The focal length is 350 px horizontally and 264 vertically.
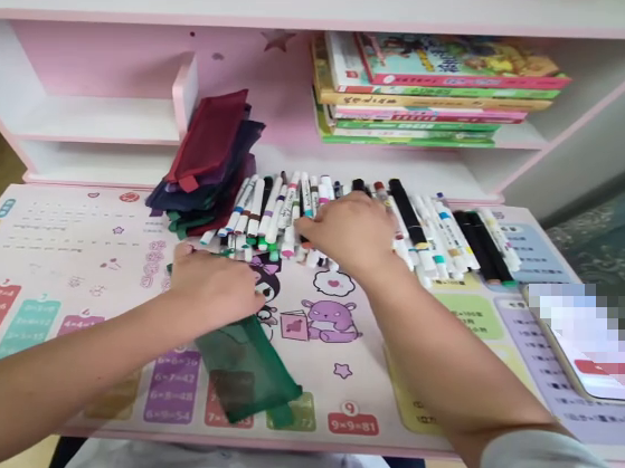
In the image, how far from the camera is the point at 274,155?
2.078 feet

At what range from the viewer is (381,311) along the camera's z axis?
0.340 metres

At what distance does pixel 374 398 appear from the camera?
37.6cm

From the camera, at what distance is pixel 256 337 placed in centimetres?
39.0

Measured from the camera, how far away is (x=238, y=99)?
0.479m

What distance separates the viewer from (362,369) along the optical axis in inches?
15.56

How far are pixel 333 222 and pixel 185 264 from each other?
15.5cm

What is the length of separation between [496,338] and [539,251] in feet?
0.652

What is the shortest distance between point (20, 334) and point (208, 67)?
1.780 feet

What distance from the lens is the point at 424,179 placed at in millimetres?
634

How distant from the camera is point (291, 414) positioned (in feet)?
1.143

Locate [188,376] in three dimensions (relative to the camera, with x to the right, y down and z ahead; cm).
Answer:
(-12.8, 19.6, 34.1)

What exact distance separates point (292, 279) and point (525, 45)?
46.7 centimetres

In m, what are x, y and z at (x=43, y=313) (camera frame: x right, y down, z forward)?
(-0.303, 0.123, 0.334)

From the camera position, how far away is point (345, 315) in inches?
17.14

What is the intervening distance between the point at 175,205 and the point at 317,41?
350 mm

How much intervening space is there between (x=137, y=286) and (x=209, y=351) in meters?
0.136

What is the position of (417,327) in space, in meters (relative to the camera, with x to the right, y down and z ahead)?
(0.083, 0.104, 0.325)
